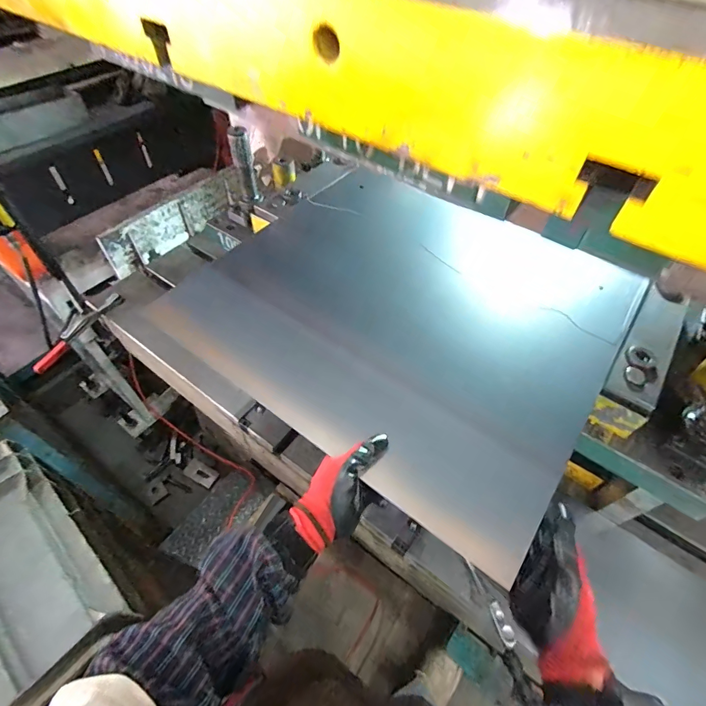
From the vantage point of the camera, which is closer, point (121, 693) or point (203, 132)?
point (121, 693)

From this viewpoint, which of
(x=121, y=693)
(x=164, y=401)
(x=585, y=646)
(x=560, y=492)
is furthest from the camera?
(x=164, y=401)

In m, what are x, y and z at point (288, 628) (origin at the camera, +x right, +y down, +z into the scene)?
(-0.192, 0.815, 1.176)

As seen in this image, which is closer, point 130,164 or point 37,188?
point 37,188

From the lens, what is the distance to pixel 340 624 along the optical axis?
3.847 ft

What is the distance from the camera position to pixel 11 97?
3.016ft

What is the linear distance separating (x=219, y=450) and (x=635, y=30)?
1.82 metres

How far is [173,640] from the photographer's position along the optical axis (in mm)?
334

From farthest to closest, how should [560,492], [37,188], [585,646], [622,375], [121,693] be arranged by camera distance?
[37,188]
[560,492]
[622,375]
[585,646]
[121,693]

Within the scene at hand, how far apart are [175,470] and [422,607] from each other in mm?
1168

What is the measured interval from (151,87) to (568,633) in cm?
147.3

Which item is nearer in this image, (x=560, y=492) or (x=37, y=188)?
(x=560, y=492)

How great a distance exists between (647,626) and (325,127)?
1.13 meters

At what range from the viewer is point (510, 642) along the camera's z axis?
602mm

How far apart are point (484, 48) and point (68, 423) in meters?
2.06

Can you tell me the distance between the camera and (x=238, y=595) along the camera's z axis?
368 millimetres

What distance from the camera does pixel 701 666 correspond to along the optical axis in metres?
0.72

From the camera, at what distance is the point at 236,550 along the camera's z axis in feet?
1.29

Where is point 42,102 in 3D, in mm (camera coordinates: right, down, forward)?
(-749, -605, 961)

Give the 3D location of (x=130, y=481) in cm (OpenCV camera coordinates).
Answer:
(-97.8, 56.2, 174.7)

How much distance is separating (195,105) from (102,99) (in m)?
0.31

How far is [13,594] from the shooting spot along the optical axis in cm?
38.8

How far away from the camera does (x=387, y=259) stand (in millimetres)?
954
